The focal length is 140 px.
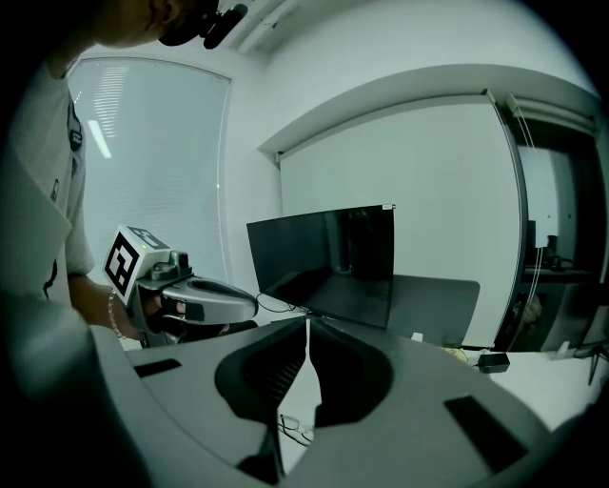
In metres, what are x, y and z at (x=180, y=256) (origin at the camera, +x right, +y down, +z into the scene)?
(-0.165, 0.015, 0.153)

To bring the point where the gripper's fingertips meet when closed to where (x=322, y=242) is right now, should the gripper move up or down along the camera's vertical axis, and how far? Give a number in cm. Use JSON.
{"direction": "up", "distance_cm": 6.2}

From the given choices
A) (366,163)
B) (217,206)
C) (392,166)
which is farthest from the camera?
(217,206)

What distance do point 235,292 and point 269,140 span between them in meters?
1.00

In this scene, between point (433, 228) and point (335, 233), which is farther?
point (433, 228)

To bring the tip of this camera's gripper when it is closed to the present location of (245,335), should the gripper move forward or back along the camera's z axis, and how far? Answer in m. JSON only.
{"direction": "back", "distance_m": 0.039}

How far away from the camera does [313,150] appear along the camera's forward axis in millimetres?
777

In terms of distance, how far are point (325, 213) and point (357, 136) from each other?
1.747 ft

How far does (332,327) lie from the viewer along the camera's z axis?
8.8cm

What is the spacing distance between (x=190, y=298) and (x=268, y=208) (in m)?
0.95

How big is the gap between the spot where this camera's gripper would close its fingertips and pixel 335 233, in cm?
32.2

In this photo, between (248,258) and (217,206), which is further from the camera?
(248,258)

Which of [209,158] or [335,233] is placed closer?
[335,233]

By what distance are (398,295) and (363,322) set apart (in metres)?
0.14

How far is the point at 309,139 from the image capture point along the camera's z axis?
783 mm

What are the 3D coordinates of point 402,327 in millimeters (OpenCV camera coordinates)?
(327, 280, 405)

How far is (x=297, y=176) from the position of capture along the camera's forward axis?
886 millimetres

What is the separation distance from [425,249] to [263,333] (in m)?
0.66

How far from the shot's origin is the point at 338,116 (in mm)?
614

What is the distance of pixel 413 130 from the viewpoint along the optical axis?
0.44 m

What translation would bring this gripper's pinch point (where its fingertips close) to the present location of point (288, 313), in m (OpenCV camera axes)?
(-0.082, 0.281, 0.570)

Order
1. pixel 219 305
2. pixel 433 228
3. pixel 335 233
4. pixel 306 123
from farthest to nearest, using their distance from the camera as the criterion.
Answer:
pixel 306 123 > pixel 433 228 > pixel 335 233 > pixel 219 305

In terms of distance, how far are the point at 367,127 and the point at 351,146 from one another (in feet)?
0.42

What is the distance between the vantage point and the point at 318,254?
457 millimetres

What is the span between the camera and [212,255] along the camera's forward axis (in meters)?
0.77

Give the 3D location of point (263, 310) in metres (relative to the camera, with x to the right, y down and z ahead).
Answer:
(-0.234, 0.346, 0.720)

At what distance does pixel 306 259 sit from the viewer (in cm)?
49.0
